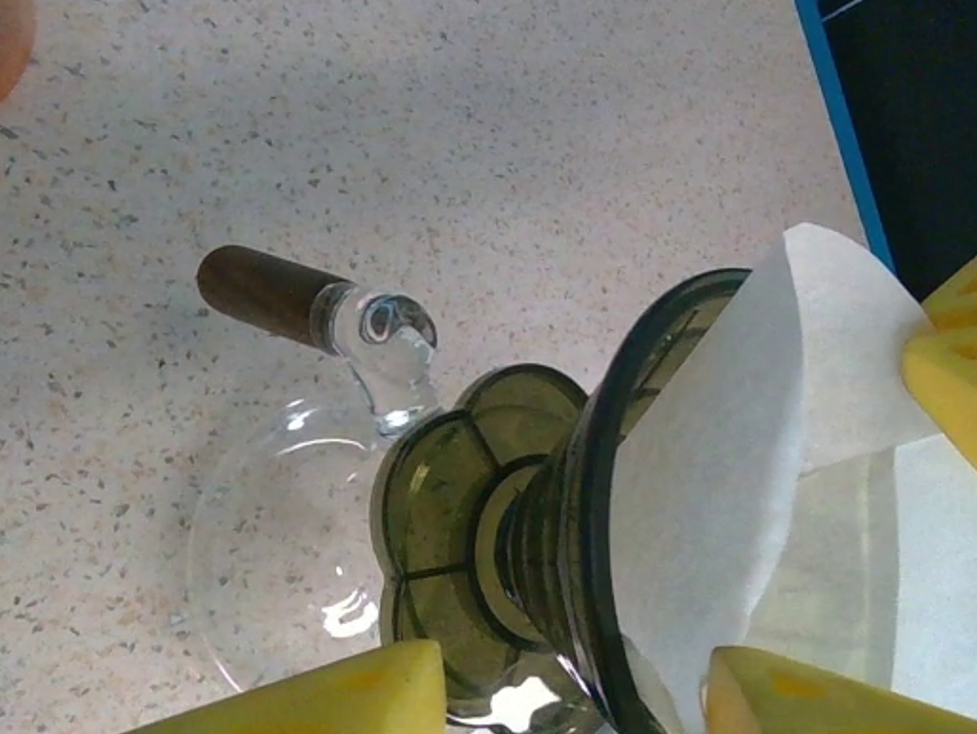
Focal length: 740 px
Question: Fingertips to the dark wooden handle: how far? Tell me briefly.
Answer: About 15.3 cm straight-line.

